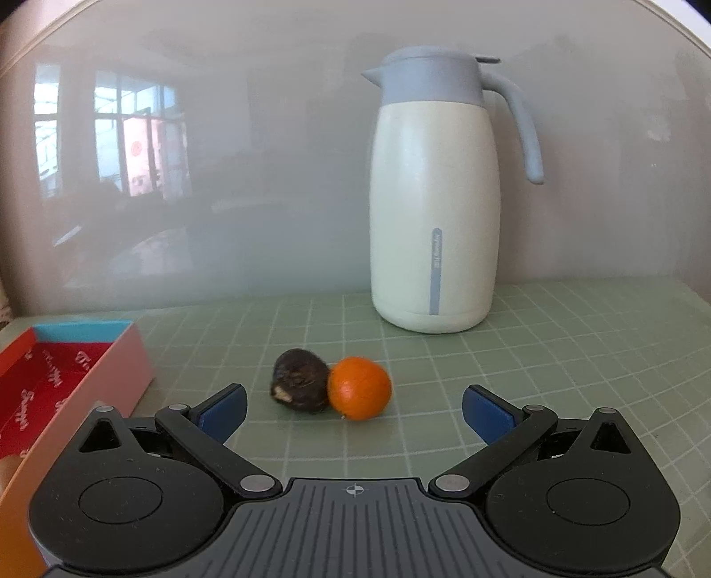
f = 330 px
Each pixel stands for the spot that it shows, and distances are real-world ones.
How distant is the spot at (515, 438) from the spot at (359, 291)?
374 millimeters
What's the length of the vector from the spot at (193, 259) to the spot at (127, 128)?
230 millimeters
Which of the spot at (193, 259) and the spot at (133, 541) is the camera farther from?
the spot at (193, 259)
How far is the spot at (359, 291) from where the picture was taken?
445 millimeters
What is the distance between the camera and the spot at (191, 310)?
399 millimeters
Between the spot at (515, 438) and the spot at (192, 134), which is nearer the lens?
the spot at (515, 438)
